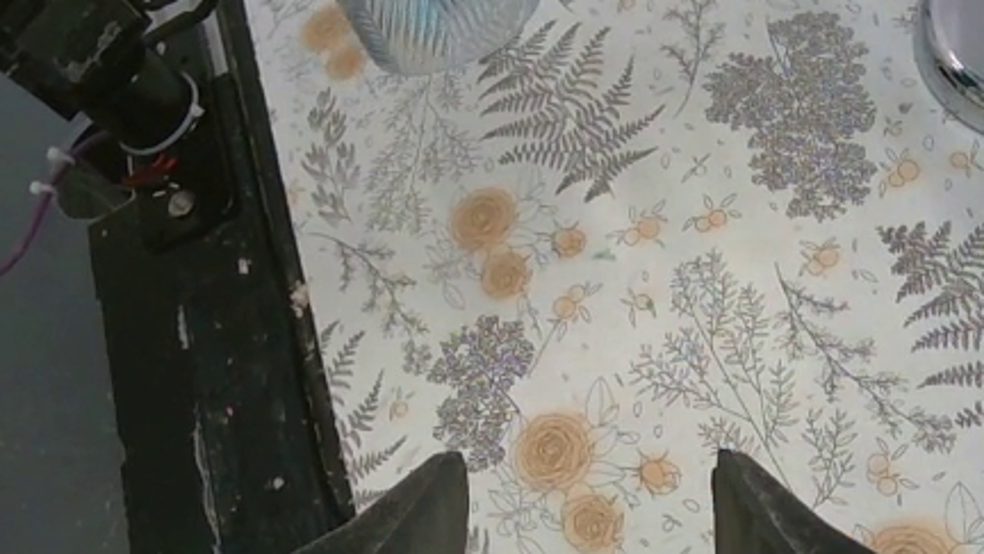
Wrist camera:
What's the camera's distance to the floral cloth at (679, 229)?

~46.5 cm

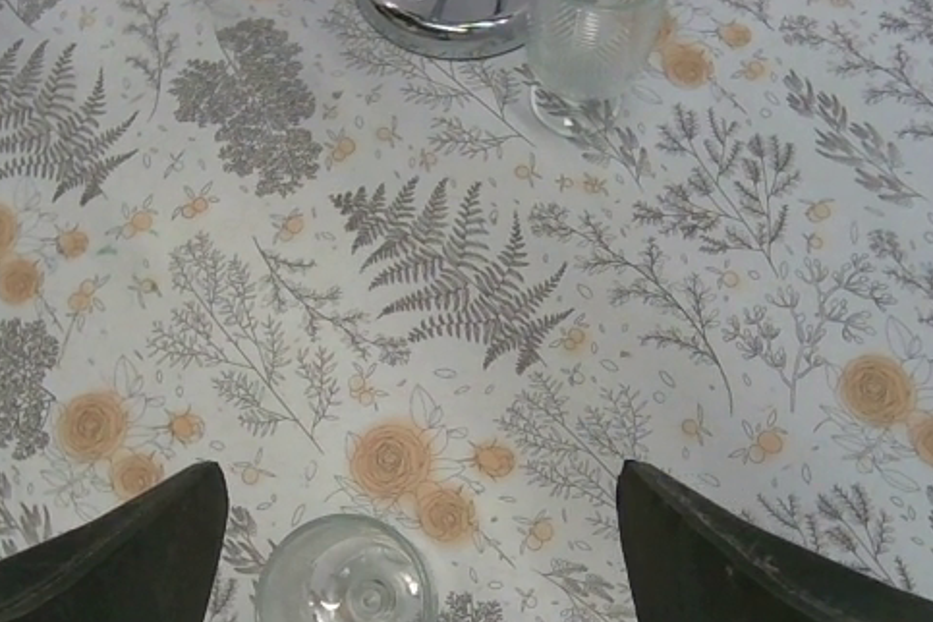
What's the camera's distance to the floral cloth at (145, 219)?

~45.9 cm

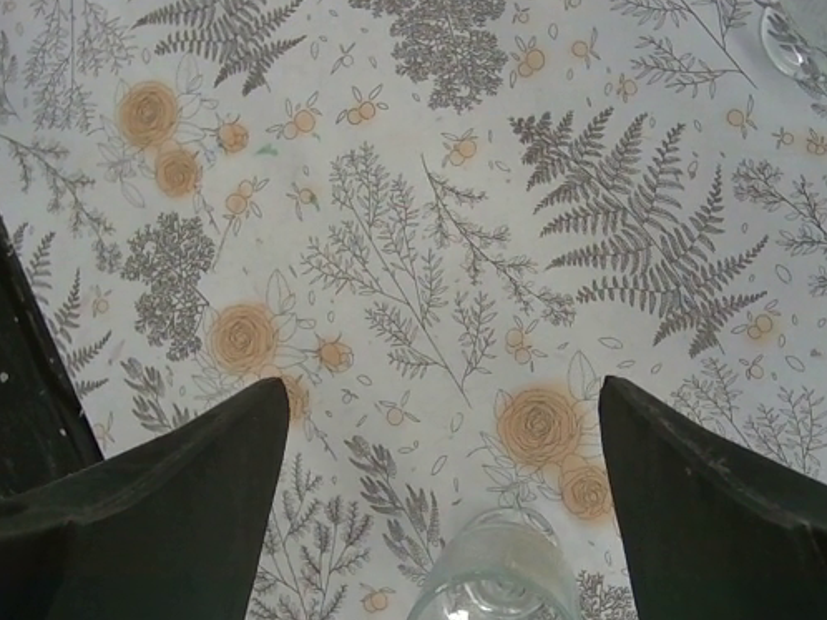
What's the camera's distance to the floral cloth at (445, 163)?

~35.5 cm

